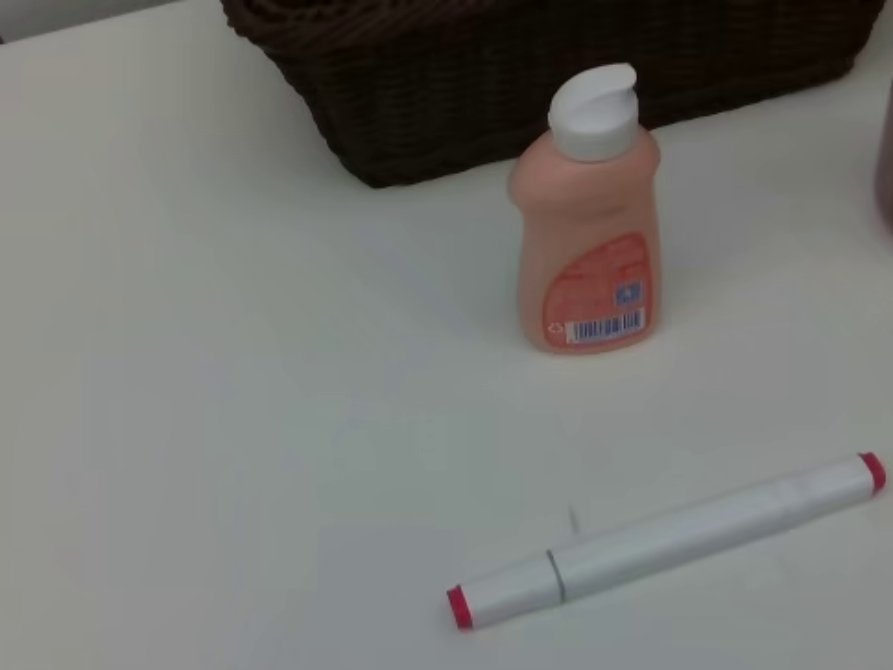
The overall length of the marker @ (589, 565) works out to 16 cm.
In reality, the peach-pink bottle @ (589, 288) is 5 cm wide.
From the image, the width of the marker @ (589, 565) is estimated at 2 cm.
